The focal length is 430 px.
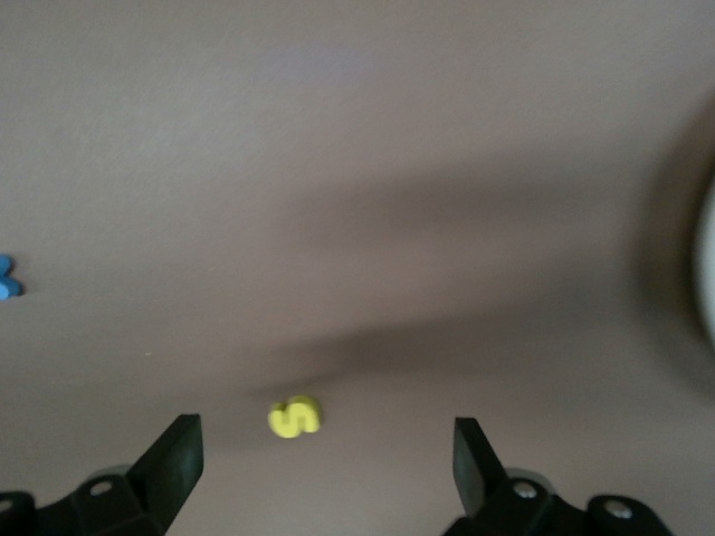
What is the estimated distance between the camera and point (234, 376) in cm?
23.4

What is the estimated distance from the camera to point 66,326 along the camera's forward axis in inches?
8.91

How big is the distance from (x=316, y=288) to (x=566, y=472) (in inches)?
7.14

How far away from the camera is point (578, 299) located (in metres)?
0.222

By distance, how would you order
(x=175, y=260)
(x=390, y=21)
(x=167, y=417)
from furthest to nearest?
(x=167, y=417) > (x=175, y=260) > (x=390, y=21)

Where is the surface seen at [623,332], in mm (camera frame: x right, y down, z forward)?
(139, 33, 226)

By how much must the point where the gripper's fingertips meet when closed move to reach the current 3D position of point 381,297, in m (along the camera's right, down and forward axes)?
(0.022, -0.045, 0.058)

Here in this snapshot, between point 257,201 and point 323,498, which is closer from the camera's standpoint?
point 257,201

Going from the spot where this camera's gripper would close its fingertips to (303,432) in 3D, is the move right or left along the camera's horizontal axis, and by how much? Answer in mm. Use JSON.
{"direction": "left", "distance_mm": 21}

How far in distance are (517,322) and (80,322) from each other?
229mm

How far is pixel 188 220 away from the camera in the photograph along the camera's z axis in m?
0.212

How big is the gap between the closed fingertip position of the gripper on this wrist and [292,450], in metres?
0.097

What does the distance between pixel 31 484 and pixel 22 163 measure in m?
0.186

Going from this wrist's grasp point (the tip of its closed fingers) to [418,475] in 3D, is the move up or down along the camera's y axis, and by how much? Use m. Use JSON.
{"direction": "down", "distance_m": 0.060}

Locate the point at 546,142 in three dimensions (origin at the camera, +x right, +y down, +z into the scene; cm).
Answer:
(8.8, -6.0, 20.2)

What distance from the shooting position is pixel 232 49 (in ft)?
0.631

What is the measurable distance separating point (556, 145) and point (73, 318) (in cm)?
25.9

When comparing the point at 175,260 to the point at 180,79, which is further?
the point at 175,260

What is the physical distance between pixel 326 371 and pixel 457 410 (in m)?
0.076

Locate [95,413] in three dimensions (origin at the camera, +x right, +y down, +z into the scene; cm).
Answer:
(-14.8, 8.1, 24.0)

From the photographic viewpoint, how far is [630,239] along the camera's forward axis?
213mm

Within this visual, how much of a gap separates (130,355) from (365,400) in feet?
0.424

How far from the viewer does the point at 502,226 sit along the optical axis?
212 millimetres

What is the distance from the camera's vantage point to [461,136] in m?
0.202

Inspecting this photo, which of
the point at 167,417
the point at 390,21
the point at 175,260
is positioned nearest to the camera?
the point at 390,21

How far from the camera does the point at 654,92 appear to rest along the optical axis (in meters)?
0.196
